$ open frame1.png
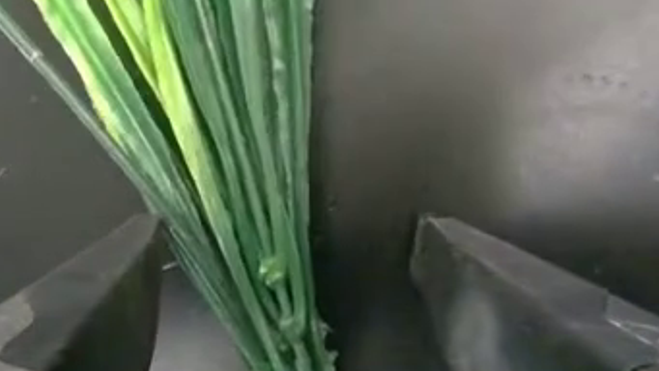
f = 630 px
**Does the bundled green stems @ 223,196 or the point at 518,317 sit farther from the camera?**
The bundled green stems @ 223,196

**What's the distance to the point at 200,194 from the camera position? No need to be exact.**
11 centimeters

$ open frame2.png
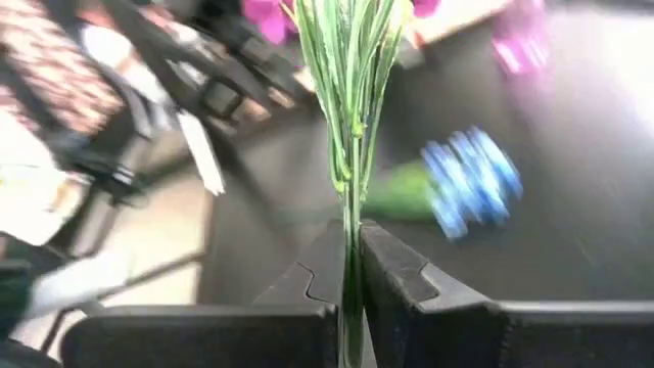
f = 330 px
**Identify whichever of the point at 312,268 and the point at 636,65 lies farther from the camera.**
The point at 636,65

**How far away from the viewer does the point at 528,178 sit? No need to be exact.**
36 centimeters

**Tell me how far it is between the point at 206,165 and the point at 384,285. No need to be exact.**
60 centimeters

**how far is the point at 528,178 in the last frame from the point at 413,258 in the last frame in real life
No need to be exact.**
35 centimeters

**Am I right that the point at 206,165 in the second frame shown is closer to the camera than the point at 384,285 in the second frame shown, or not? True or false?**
False

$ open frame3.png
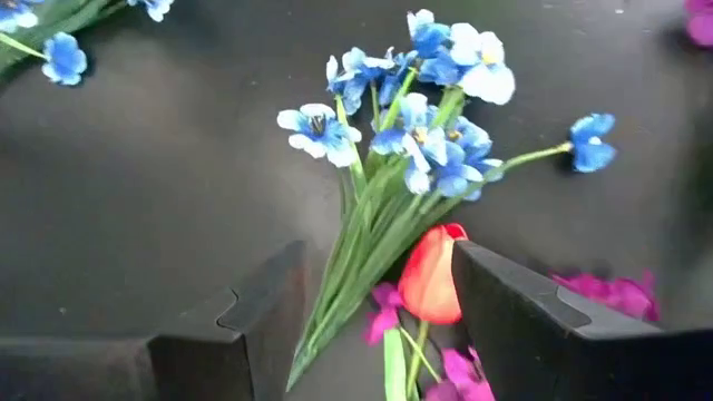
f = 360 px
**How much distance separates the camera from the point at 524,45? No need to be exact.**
20 centimeters

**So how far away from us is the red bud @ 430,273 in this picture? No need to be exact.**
17 centimeters

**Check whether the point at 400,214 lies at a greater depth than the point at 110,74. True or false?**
False

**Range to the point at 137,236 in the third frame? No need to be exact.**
24 centimeters

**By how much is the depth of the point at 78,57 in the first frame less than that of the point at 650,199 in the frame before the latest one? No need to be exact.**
19 centimeters

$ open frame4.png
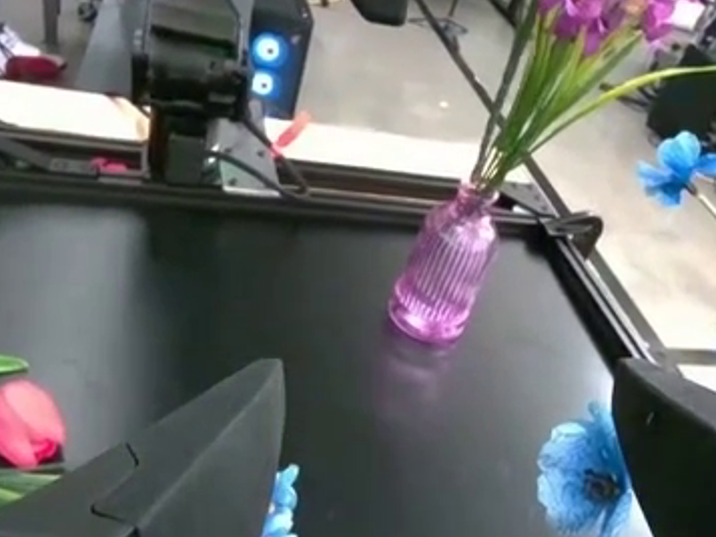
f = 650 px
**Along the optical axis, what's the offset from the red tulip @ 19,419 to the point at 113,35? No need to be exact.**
200 centimeters

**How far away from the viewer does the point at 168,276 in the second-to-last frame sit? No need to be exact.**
23 centimeters

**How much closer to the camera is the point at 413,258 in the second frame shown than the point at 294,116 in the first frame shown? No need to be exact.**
3 centimeters

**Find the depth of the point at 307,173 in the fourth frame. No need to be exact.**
63 centimeters

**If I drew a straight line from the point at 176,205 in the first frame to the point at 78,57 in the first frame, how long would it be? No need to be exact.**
3 centimeters

